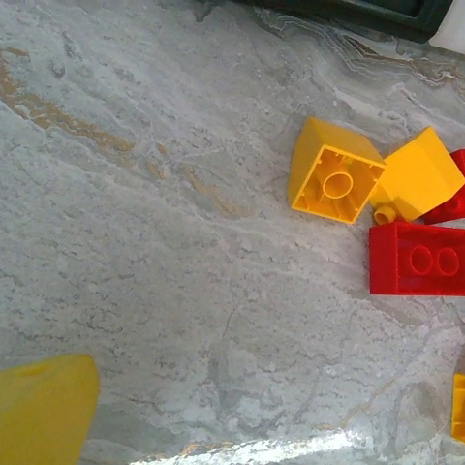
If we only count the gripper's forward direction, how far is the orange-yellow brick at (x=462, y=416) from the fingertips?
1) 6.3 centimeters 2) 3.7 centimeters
1
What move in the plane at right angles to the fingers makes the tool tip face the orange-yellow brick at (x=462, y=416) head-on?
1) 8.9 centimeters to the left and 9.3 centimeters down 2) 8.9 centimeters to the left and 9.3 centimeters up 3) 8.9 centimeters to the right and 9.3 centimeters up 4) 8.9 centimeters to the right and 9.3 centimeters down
4
